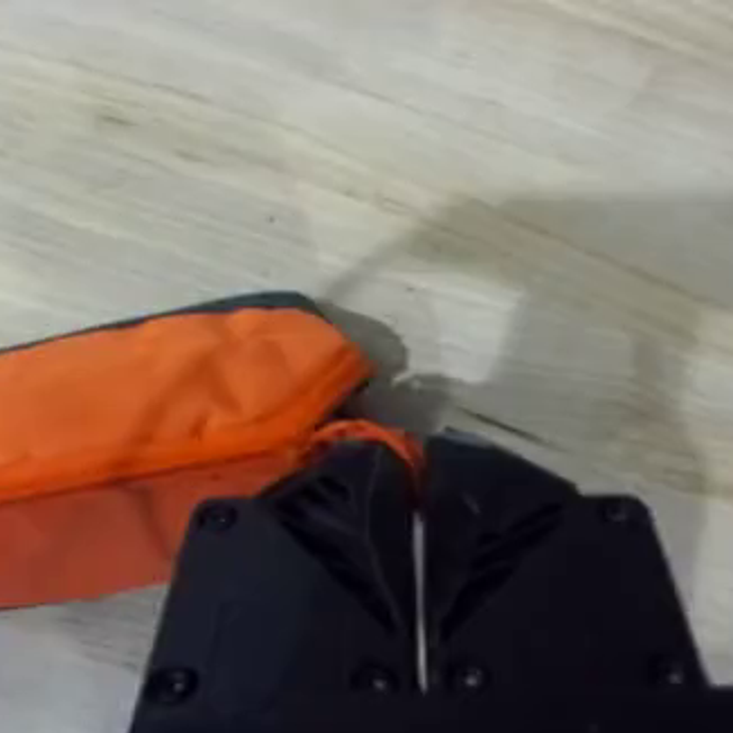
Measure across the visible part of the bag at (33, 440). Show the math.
True size ≈ 7.7 cm
Opposite edges: (12, 349), (71, 598)
Size in pixels = √((71 − 12)² + (598 − 349)²) = 256 px
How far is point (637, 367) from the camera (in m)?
0.282
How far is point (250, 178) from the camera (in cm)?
28.8
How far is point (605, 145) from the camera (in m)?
0.277
